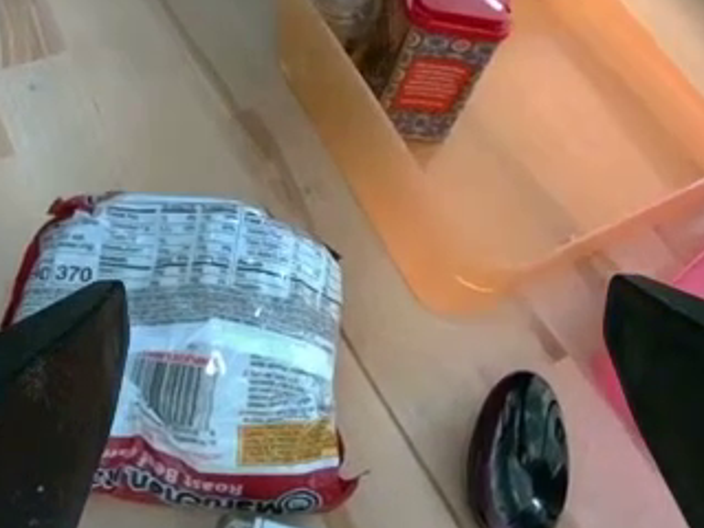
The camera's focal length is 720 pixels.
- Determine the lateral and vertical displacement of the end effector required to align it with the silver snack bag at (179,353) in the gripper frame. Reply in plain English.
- Aligning the claw with the silver snack bag at (179,353) in the tool frame takes 2.3 in to the left and 3.1 in down.
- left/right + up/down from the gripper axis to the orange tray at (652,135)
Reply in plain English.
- The alignment correction needed for the orange tray at (652,135) in the gripper frame is 6.9 in to the right and 2.1 in down.
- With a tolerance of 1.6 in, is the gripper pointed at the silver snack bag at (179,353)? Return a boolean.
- false
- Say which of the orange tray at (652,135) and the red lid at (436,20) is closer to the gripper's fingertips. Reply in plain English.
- Of the two candidates, the orange tray at (652,135) and the red lid at (436,20), the one nearest the TCP is the red lid.
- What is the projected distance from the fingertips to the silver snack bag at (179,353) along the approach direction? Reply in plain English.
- Along the gripper's pointing direction, the silver snack bag at (179,353) lies ahead of the fingertips by 4.5 in.
